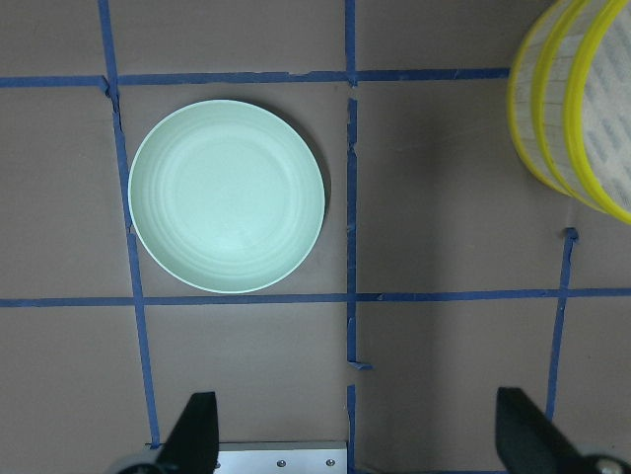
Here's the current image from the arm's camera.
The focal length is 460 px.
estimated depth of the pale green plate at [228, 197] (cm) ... 48.8
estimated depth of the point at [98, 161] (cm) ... 48.5
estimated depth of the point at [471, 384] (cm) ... 55.2
